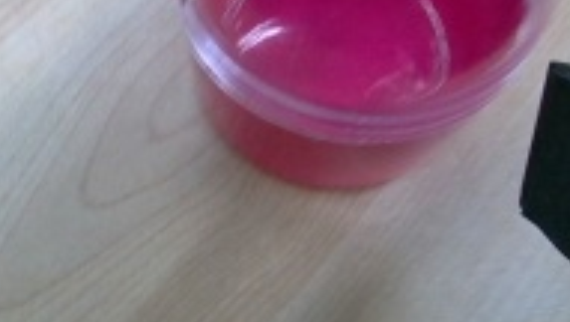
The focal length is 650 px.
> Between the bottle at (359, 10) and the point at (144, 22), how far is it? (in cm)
5.2 cm
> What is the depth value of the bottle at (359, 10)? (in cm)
15.5 cm
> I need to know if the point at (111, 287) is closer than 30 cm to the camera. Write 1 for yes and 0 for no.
1
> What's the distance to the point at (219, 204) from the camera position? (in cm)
14.5 cm
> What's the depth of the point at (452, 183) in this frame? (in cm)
15.0 cm
